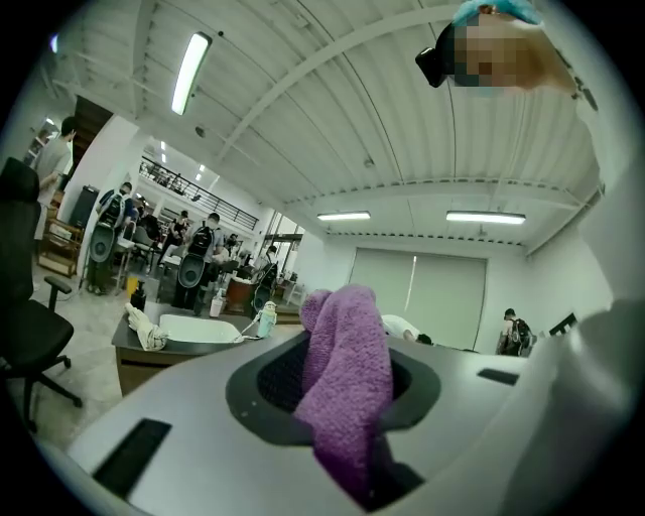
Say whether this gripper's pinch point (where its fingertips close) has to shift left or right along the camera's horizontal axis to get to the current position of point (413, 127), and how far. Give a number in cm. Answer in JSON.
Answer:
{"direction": "right", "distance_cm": 91.1}

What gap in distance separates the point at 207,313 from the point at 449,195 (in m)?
2.832

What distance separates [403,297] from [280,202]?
154.45 inches

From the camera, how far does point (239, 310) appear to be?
2.936m

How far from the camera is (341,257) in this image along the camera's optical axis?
4717 mm

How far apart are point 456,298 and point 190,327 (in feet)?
14.359

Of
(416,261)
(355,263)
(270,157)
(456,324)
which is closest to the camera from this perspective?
(270,157)

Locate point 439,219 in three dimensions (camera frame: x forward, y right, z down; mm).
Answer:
(2498, 2217, -738)

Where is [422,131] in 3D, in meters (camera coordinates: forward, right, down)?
(1.158, 1.021, -1.317)

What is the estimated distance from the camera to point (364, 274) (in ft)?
14.067

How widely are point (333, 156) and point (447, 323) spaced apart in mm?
4091

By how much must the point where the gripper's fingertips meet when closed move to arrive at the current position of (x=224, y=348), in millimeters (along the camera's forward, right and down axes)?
(460, -473, 368)

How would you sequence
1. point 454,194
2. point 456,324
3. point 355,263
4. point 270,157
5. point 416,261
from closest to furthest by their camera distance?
point 454,194
point 270,157
point 456,324
point 416,261
point 355,263

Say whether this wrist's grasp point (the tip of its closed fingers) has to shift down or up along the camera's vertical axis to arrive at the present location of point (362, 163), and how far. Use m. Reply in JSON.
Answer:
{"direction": "up", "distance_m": 1.369}

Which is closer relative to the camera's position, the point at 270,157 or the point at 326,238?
the point at 270,157

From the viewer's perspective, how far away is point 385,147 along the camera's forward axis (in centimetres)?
153.4

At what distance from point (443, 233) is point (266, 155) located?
3895 millimetres

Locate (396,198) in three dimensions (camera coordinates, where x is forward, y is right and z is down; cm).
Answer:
(214.1, 110.3, -91.6)

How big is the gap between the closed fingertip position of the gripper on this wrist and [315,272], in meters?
4.935

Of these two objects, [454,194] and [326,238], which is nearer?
[454,194]

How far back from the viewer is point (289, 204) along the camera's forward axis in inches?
146.14

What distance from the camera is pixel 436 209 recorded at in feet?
7.472

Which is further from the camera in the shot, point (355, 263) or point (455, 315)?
point (355, 263)

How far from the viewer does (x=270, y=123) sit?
154.1cm

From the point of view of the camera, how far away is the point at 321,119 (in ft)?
4.545

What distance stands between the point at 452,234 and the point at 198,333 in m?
4.209

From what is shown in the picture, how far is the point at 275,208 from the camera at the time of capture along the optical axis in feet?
11.736
